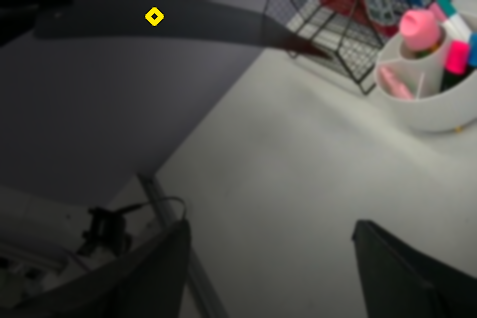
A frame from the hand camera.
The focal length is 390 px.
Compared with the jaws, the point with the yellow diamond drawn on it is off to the left.
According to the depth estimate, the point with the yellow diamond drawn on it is 401 mm from the camera.
